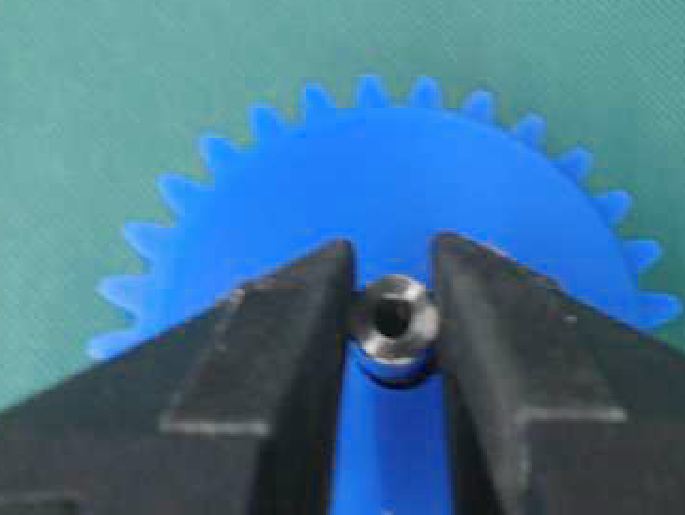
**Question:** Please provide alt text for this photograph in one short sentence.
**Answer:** Two black gripper fingers are positioned at the centre of a blue gear above a green surface.

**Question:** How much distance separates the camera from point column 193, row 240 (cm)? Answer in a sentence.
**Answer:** In this image, the depth of point column 193, row 240 is roughly 17.6 cm.

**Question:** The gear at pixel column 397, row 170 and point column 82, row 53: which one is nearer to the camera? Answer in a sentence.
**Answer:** Looking at the gear at pixel column 397, row 170 and point column 82, row 53, what sits nearer the lens is the gear at pixel column 397, row 170.

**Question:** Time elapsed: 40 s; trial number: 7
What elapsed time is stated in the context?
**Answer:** The stated elapsed time is 40 seconds.

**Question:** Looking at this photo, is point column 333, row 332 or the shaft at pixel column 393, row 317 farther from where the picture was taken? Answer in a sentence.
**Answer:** In terms of distance to the camera, between point column 333, row 332 and the shaft at pixel column 393, row 317 the larger belongs to the shaft at pixel column 393, row 317.

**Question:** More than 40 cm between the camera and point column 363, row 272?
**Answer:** no

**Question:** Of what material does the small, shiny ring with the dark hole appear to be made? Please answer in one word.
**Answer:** Metal

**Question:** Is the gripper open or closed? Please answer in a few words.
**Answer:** Mostly closed, around a small cylinder

